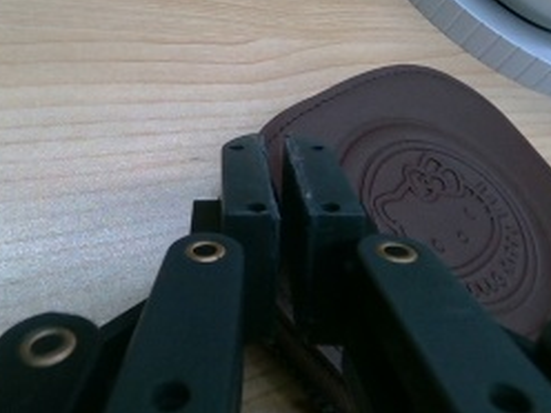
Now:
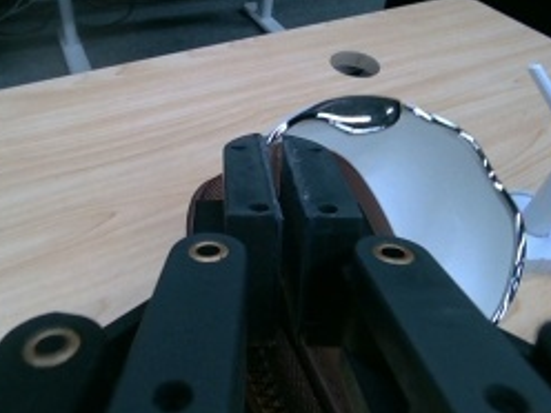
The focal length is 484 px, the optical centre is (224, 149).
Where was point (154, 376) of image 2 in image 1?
on the gripper
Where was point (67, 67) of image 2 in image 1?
out of view
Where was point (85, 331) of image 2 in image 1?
on the gripper
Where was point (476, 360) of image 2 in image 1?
on the gripper
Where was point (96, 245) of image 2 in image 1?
out of view
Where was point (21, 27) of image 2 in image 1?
out of view
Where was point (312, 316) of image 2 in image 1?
on the gripper
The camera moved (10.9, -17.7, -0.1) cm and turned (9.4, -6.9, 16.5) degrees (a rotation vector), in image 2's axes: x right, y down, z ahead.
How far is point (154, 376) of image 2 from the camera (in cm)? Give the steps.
Same point in image 1: it moves with the camera, so can't triangulate
Estimated depth ≈ 4.9 cm
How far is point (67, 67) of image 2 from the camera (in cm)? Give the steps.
Same point in image 1: out of view, so can't triangulate
Estimated depth ≈ 164.8 cm
